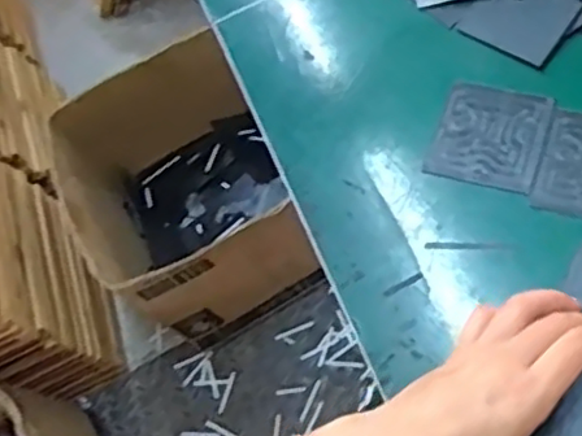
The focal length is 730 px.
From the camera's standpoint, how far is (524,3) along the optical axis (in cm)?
54.1

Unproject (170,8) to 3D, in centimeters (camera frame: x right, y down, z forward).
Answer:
(-24.3, -45.3, 165.2)

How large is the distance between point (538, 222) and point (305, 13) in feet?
0.901

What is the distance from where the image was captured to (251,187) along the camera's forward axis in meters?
1.333

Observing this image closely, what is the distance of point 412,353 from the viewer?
0.476m

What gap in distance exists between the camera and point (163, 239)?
1362 mm

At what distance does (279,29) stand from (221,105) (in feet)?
2.452

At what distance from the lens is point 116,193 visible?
1.347 metres

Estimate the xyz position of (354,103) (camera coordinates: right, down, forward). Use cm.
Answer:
(5.0, -8.9, 56.8)

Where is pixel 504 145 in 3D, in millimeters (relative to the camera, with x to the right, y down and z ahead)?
(151, -50, 502)

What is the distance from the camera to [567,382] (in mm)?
370

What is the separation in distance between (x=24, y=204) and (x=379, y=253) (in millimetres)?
867

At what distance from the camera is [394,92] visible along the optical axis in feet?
1.825

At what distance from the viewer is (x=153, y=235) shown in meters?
1.365

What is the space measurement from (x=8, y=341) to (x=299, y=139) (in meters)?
0.665

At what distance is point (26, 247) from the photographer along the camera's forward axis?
1185 mm
